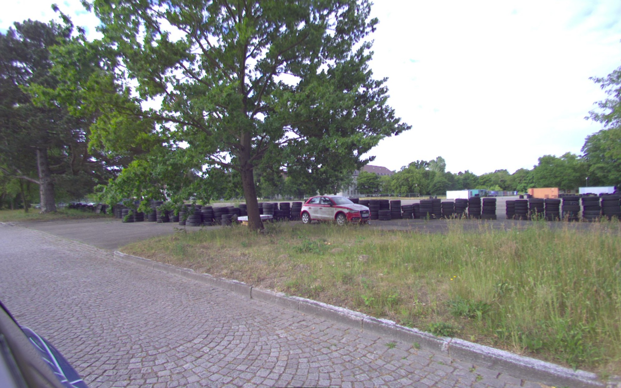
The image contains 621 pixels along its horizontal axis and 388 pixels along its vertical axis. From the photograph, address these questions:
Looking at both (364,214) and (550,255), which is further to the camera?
(364,214)

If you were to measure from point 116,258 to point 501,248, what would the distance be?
8.68 meters

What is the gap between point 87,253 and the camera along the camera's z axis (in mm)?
9991

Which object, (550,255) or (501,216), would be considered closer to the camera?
(550,255)

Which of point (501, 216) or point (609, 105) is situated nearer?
point (609, 105)

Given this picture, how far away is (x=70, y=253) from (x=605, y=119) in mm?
14751

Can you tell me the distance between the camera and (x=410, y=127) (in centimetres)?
970

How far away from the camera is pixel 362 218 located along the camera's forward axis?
14.8 metres

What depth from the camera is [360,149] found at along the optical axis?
7915 mm

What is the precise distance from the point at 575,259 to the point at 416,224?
1099 centimetres

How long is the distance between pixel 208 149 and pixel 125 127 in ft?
14.4

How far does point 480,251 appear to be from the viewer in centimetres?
546

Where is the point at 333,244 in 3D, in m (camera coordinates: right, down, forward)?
(0.68, 1.25, 7.98)

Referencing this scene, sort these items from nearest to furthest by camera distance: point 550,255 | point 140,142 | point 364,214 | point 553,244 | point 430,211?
point 550,255 < point 553,244 < point 140,142 < point 364,214 < point 430,211

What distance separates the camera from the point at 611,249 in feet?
15.1

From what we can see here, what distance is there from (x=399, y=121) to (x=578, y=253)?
558cm

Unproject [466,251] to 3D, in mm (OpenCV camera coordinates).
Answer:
(2726, 962, 5483)

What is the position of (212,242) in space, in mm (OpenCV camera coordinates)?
(-2626, 1371, 9075)

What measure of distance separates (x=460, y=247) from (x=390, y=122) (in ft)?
14.4

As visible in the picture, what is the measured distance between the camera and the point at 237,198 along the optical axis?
1593cm

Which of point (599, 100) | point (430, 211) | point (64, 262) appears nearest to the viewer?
point (599, 100)

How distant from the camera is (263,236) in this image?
10226 millimetres

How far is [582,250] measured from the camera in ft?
15.5
